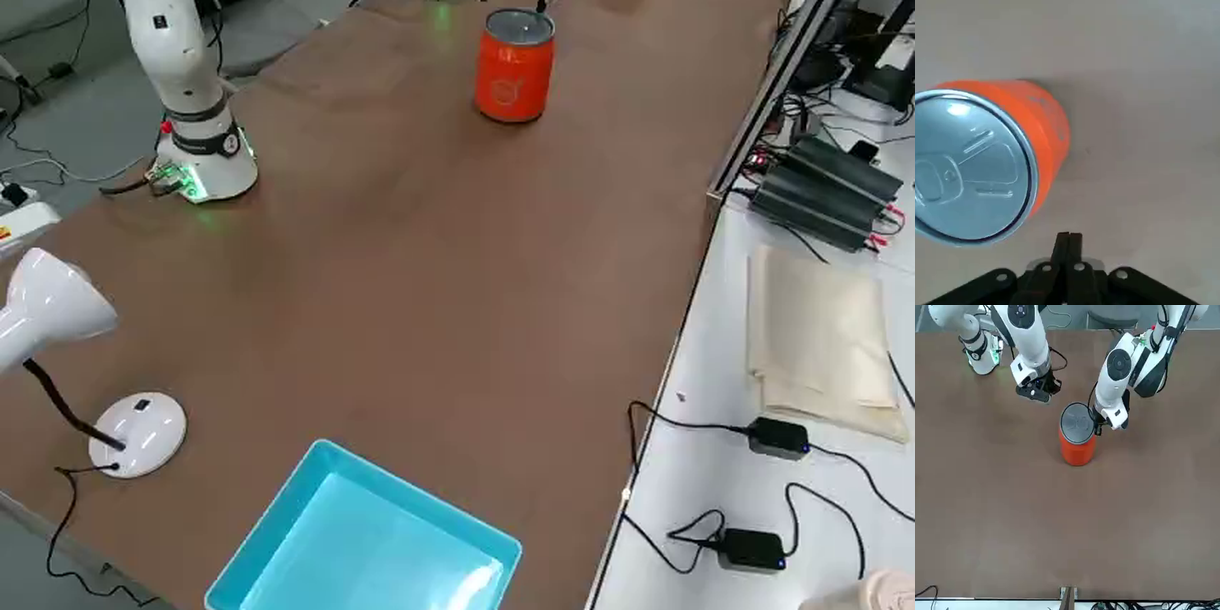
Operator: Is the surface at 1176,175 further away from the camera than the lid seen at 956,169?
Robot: yes
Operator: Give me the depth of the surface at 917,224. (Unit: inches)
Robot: around 11.1 in
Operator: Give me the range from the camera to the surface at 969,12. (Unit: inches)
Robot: around 16.3 in
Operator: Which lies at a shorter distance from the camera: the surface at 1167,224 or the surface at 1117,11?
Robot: the surface at 1117,11
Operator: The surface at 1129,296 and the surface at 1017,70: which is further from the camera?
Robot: the surface at 1017,70
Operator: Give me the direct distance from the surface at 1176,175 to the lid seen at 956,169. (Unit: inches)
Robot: around 14.0 in
